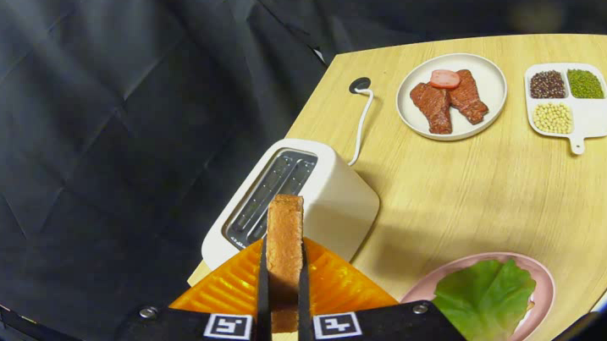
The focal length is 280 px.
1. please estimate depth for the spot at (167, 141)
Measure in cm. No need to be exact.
Close to 81 centimeters.
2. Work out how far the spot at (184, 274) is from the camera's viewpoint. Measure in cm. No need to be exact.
92 centimeters from the camera.
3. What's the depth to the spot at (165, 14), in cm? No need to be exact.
The spot at (165, 14) sits about 68 centimeters away.
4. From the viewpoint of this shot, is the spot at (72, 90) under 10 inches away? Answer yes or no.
No.
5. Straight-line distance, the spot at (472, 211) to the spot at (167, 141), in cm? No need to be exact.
It's about 84 centimeters.
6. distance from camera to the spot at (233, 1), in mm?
Maybe 793 millimeters.
